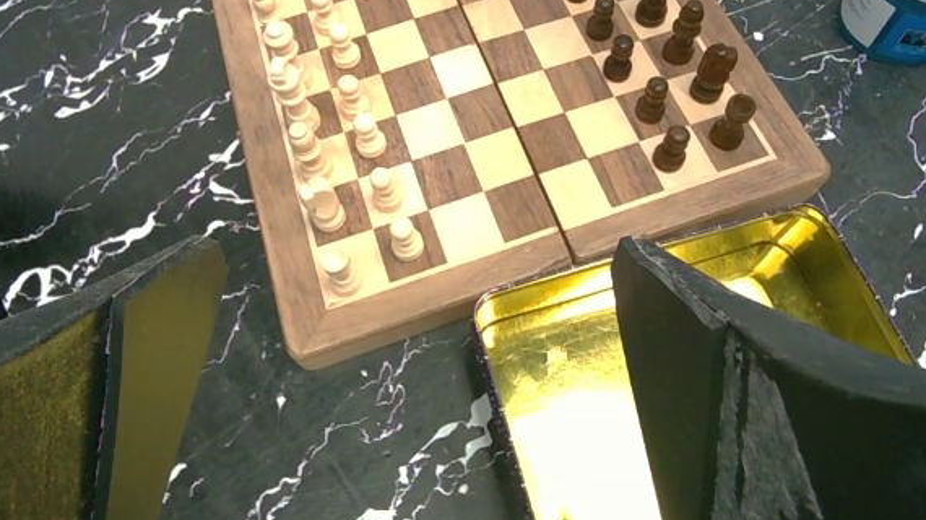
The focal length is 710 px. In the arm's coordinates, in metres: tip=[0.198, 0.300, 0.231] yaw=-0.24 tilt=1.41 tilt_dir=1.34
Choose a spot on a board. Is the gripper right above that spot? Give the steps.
Board: pixel (476, 72)
Where the gripper would land: (468, 438)
Offset right in the picture: about 0.012 m
Offset up in the picture: about 0.190 m
Picture right, in the arm's axes = (cos(yaw), sin(yaw)) = (cos(-0.24), sin(-0.24)) = (0.971, -0.238)
Picture up, in the arm's axes = (-sin(yaw), cos(yaw)) = (0.238, 0.971)
Move = offset right * picture right + offset up * picture up = 0.012 * (0.971, -0.238) + 0.190 * (0.238, 0.971) = (0.057, 0.182) m
Target = tip + move = (0.198, 0.300) + (0.057, 0.182) = (0.255, 0.482) m
Distance to move = sqrt(0.057^2 + 0.182^2) = 0.191 m
Lined up (within 0.02 m)? 0.191 >= 0.02, so no
